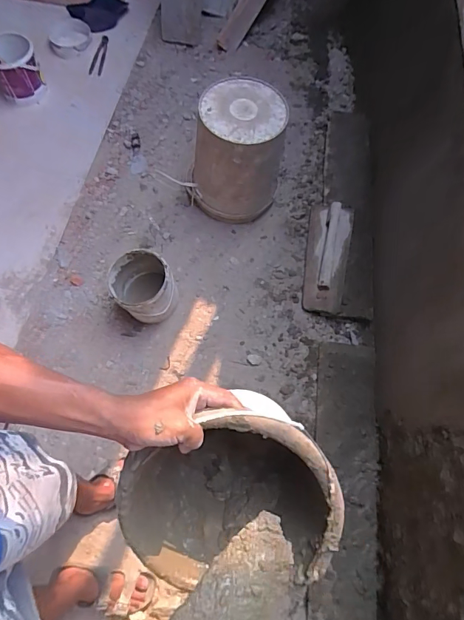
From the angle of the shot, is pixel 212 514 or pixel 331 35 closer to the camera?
pixel 212 514

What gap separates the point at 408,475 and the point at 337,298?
53.5 cm

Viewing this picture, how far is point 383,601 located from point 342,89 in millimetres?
1677

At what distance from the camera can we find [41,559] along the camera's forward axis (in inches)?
41.18

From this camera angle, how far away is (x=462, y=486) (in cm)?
75.7

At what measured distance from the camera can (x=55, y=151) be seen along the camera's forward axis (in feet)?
5.03

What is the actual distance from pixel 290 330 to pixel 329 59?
1098mm

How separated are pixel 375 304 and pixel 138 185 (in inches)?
35.90

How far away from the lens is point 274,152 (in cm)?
122.2

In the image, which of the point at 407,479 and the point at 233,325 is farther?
the point at 233,325

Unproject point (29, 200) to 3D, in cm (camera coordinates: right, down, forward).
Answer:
(-74.6, -40.4, 153.8)

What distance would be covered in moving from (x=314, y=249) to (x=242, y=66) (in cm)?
74.6

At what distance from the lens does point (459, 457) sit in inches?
30.45

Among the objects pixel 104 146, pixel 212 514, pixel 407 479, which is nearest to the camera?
pixel 212 514

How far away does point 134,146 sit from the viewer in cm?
151.2

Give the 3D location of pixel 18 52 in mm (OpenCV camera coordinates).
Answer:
(-716, -862, 1403)

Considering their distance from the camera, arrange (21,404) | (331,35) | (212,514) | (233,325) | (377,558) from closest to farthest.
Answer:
(21,404), (212,514), (377,558), (233,325), (331,35)

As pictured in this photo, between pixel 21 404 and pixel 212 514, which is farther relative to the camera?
pixel 212 514

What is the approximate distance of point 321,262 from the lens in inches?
50.95

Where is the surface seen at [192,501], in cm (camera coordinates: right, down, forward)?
(-5.4, 26.0, 56.9)

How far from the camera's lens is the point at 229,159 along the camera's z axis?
118.1 centimetres

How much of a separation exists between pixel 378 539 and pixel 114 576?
2.233ft

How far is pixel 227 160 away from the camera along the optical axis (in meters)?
1.19
